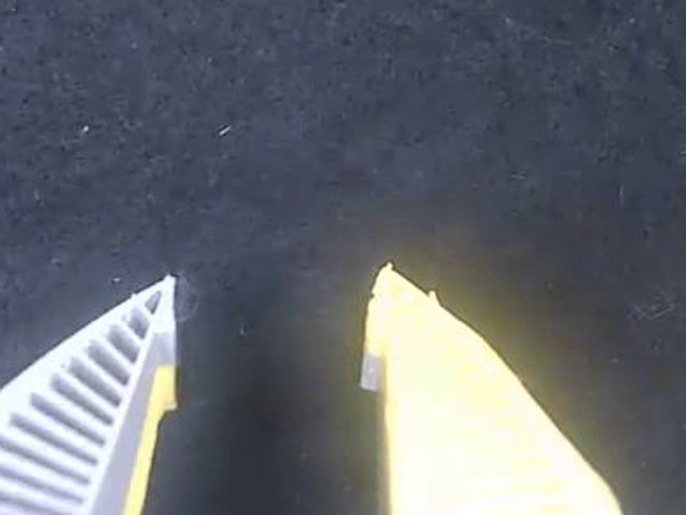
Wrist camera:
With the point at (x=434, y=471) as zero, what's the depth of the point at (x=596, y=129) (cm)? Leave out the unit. 8
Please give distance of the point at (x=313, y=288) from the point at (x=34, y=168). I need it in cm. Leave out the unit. 6
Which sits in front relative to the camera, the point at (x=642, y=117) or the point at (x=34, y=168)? point at (x=34, y=168)
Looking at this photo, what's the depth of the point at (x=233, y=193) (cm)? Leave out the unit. 16
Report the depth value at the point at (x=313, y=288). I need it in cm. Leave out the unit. 16
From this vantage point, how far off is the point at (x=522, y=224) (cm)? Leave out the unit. 17
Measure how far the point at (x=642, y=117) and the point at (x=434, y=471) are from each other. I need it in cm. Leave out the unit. 11
